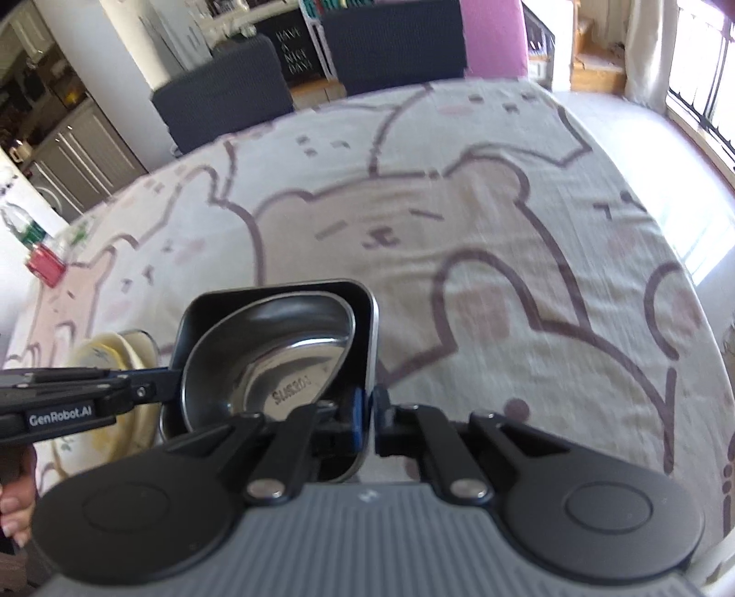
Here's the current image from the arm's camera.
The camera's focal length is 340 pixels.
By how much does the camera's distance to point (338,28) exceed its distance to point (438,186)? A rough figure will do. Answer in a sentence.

The distance from the camera to point (338,28) minus the distance to point (438,186) comes out to 35 cm.

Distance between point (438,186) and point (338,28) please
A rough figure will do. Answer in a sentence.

As the crow flies, point (438,186) to point (338,28) is 76 cm.

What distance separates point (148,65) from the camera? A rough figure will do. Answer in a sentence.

Point (148,65) lies at roughly 141 cm from the camera.

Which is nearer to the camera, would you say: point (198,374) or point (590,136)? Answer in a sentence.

Between point (198,374) and point (590,136), the one that comes first in depth is point (198,374).

